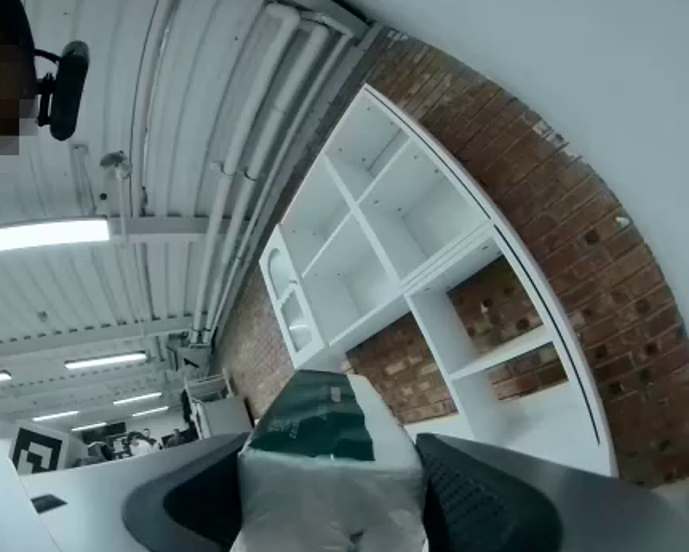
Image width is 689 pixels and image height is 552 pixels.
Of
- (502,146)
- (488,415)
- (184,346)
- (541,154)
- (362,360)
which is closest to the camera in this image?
(488,415)

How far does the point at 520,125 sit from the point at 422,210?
1.490ft

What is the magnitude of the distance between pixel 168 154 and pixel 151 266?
1.46m

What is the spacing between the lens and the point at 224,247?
2089 mm

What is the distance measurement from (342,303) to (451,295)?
47.6cm

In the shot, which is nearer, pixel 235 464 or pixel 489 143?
pixel 235 464

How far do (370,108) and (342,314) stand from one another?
2.720 feet

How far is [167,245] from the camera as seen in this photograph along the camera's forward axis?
2.25 m

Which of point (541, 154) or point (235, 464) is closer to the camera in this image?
point (235, 464)

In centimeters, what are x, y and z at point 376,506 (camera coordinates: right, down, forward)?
(1.1, 7.4, 5.7)

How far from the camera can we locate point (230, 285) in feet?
8.63

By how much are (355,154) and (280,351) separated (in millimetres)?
1595

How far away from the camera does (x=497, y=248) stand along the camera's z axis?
0.58 m

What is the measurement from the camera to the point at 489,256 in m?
0.62

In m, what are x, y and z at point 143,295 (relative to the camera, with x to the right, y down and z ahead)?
(-2.583, 0.162, 2.560)

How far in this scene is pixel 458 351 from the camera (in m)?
0.63

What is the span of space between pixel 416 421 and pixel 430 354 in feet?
1.10

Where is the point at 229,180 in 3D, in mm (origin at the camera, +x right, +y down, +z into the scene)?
(-765, -666, 1520)

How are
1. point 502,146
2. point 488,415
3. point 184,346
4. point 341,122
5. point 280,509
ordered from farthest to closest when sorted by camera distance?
point 184,346 > point 341,122 > point 502,146 > point 488,415 > point 280,509

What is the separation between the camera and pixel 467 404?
52.5cm

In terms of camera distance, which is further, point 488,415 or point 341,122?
point 341,122

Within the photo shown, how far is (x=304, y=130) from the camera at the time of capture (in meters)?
1.58

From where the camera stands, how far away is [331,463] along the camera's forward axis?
62mm
